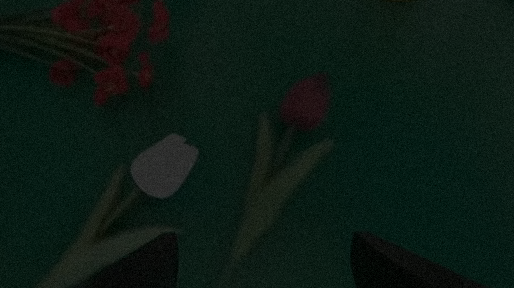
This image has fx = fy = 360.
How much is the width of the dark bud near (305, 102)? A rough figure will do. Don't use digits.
Thirty-five millimetres.
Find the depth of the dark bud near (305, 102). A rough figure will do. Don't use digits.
Two hundred seventy-one millimetres.
